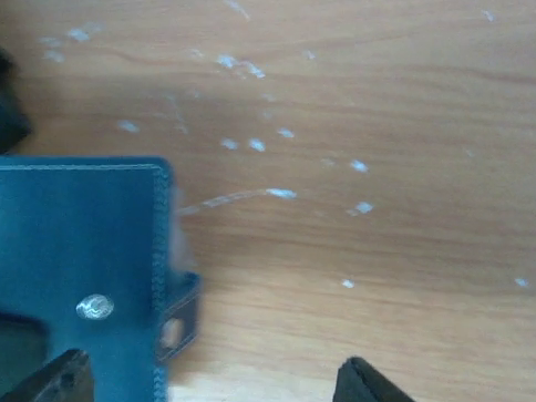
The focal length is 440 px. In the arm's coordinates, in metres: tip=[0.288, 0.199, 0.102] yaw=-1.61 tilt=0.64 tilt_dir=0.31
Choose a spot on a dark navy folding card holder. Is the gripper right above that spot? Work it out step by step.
Dark navy folding card holder: pixel (59, 241)
Where the gripper would land: (273, 323)
Offset right in the picture ≈ -0.057 m
Offset up in the picture ≈ 0.031 m
Picture right, in the arm's axes = (cos(yaw), sin(yaw)) = (cos(-1.61), sin(-1.61)) = (-0.039, -0.999)
Picture up, in the arm's axes = (-sin(yaw), cos(yaw)) = (0.999, -0.039)
Move = offset right * picture right + offset up * picture up = -0.057 * (-0.039, -0.999) + 0.031 * (0.999, -0.039) = (0.033, 0.056) m
Goal = tip + move = (0.288, 0.199) + (0.033, 0.056) = (0.321, 0.255) m
Length of the move = sqrt(0.033^2 + 0.056^2) = 0.065 m
Lined up (within 0.02 m)? 0.065 >= 0.02, so no
